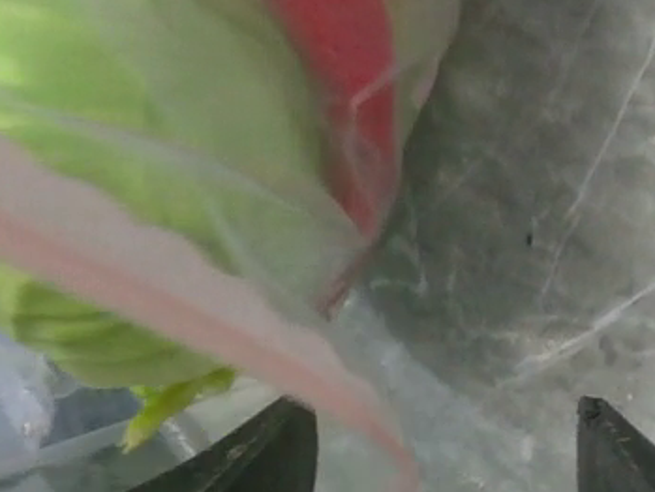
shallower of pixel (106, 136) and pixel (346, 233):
Pixel (106, 136)
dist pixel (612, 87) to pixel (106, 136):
5.6 inches
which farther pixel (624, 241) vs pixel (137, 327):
Pixel (624, 241)
